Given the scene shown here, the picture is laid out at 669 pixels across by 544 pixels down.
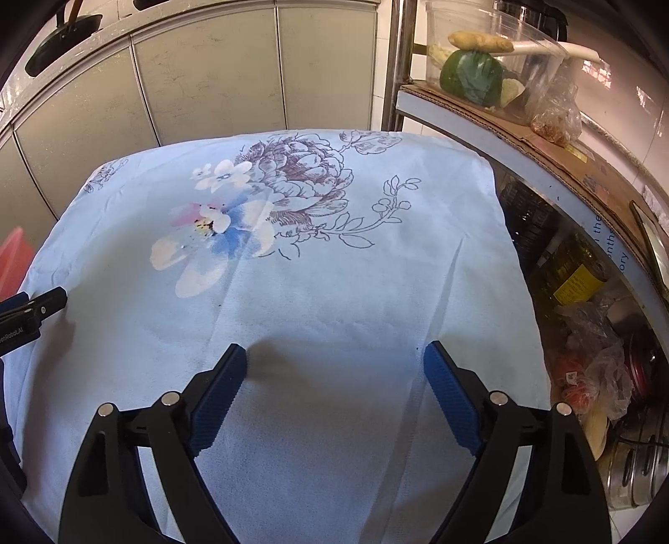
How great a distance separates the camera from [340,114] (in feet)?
2.677

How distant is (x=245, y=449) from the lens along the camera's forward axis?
0.303ft

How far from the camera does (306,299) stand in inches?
5.46

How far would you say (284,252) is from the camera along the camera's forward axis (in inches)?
6.19

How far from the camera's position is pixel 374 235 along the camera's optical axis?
0.165m

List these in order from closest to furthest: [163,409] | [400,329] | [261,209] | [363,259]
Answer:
[163,409], [400,329], [363,259], [261,209]

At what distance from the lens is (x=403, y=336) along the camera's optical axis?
12.5cm

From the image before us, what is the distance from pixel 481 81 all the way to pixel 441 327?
33.6 centimetres

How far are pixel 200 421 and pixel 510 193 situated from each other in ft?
2.105

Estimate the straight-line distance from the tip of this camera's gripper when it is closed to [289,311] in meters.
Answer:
0.031

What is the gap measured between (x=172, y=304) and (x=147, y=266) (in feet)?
0.152

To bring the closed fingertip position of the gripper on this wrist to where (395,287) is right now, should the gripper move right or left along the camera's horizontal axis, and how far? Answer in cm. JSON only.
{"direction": "right", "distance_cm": 3.3}

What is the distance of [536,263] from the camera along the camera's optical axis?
523 millimetres

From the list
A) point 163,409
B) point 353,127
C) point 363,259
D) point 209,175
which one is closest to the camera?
point 163,409

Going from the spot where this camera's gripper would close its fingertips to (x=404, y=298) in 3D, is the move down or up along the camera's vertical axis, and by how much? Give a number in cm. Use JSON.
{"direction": "up", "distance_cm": 2.4}

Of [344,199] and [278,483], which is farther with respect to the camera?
[344,199]

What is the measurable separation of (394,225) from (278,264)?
0.081 meters

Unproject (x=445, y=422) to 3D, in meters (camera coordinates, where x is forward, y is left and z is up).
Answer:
(0.098, -0.051, -0.068)

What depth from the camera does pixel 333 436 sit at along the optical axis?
9.7cm

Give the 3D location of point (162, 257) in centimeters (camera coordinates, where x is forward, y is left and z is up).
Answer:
(15.5, 12.4, 1.3)

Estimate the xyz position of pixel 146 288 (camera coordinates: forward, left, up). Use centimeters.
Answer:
(14.1, 12.8, -0.9)

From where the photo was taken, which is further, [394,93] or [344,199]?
[394,93]

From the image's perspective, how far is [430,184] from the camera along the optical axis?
0.187m

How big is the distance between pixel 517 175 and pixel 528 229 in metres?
0.295

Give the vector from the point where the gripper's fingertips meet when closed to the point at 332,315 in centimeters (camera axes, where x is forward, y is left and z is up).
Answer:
(0.4, 0.2, 1.6)

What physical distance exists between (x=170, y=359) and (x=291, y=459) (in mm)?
83

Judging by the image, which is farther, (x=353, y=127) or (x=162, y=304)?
(x=353, y=127)
